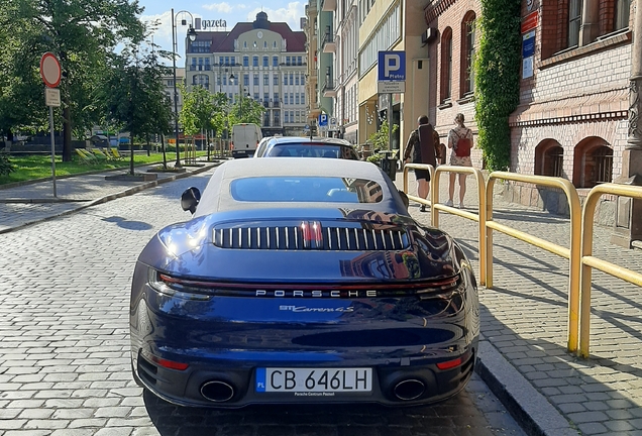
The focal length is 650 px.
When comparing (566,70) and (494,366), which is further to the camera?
(566,70)

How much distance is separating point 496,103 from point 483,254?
9061mm

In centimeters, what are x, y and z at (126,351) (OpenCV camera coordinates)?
(-146, 100, 485)

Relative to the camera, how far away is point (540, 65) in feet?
43.2

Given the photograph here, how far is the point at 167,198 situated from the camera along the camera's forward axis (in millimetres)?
17031

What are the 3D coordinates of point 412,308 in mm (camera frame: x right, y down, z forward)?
(444, 439, 3146)

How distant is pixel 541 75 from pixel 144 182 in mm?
13892

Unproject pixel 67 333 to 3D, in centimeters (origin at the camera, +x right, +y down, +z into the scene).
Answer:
(-207, 94, 528)

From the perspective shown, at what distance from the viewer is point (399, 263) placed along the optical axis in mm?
3250

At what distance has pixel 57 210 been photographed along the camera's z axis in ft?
44.8

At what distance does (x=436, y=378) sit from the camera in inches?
125

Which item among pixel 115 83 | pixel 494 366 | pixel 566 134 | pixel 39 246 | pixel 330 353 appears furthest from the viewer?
pixel 115 83

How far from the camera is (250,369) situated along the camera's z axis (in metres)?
3.04

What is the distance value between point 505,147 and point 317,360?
12505mm

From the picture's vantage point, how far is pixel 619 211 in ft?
27.7

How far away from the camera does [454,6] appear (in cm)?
2055

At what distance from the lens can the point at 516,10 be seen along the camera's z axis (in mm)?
14273

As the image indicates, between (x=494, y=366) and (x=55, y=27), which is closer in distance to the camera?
(x=494, y=366)

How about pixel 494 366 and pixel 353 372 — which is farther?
pixel 494 366

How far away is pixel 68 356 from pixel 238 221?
6.72 ft

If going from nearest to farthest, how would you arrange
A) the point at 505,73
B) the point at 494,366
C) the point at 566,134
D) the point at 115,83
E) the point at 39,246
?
1. the point at 494,366
2. the point at 39,246
3. the point at 566,134
4. the point at 505,73
5. the point at 115,83

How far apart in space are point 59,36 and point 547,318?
115ft

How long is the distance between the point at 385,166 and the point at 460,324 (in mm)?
11667
